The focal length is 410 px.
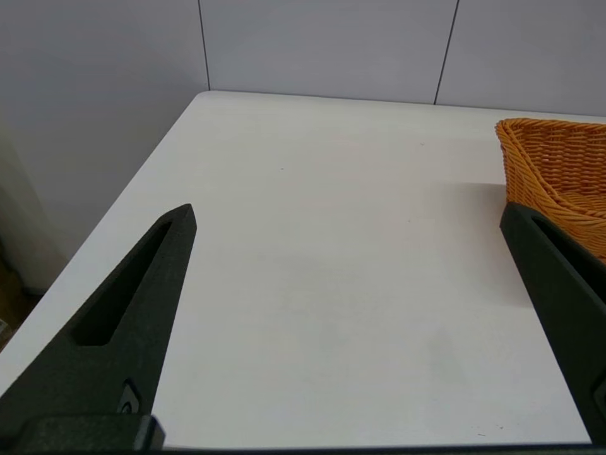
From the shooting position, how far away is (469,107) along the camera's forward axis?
28.84 inches

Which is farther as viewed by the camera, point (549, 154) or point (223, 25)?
point (223, 25)

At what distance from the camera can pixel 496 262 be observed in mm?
408

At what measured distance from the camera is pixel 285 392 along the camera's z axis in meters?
0.29

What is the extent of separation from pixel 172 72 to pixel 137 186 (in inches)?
12.44

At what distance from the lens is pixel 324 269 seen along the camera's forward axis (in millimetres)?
392

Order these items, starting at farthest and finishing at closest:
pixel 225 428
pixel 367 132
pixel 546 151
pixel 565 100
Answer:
pixel 565 100
pixel 367 132
pixel 546 151
pixel 225 428

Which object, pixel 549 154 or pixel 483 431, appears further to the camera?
pixel 549 154

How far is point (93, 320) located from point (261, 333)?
258 mm

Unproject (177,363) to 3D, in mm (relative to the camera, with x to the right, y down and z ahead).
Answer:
(-94, 102, 308)

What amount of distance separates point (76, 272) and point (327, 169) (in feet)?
1.01

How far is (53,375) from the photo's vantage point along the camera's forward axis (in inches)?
2.74

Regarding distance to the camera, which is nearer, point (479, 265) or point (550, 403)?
point (550, 403)

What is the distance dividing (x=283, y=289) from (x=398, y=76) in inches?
19.52

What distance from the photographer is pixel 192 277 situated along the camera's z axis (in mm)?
377

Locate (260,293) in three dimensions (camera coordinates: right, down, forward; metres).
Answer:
(-0.038, 0.059, 0.366)

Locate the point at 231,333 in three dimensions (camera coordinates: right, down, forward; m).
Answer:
(-0.057, 0.086, 0.330)

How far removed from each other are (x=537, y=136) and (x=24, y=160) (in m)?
0.93

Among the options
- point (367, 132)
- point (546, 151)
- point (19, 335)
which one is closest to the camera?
point (19, 335)

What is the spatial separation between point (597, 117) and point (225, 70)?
68.8 cm

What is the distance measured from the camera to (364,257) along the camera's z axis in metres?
0.41

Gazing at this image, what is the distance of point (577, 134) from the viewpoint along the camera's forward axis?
1.549 feet

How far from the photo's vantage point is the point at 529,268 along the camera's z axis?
10.4 centimetres
